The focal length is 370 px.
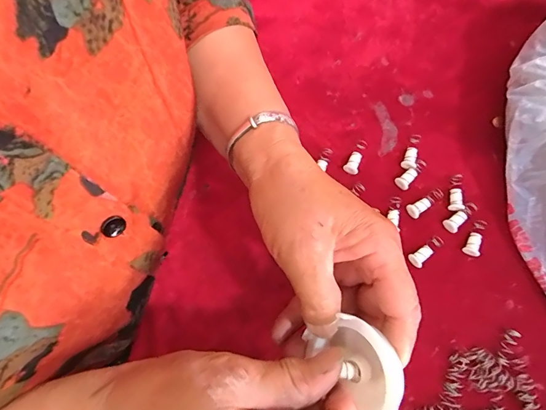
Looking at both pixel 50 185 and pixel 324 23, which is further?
pixel 324 23

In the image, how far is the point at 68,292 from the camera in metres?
0.186

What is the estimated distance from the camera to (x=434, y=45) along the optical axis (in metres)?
0.312

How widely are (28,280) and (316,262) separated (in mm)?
135

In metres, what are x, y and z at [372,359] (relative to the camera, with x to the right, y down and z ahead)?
(0.053, 0.083, 0.200)

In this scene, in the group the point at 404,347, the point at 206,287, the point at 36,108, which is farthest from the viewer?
the point at 206,287

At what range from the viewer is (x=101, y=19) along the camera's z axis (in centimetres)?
15.8

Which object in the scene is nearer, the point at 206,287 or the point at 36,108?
the point at 36,108

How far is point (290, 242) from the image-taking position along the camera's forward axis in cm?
18.3

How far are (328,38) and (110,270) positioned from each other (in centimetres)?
25.1

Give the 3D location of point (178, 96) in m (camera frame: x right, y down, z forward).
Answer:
(-0.054, -0.062, 0.215)

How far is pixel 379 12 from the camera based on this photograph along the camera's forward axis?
32.4cm

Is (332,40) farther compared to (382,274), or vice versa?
(332,40)

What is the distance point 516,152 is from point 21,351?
0.320 metres

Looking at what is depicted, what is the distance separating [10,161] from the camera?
156 millimetres

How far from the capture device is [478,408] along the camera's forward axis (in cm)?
25.5

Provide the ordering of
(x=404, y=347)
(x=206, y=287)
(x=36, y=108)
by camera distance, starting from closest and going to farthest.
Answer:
(x=36, y=108), (x=404, y=347), (x=206, y=287)

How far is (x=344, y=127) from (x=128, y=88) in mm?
180

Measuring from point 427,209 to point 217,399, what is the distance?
0.674ft

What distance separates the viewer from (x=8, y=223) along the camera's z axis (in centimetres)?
16.4

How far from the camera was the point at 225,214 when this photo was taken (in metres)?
0.279

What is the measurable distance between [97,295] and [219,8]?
19.1 centimetres

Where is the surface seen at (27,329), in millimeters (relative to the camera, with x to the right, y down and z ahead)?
(-114, 58, 173)
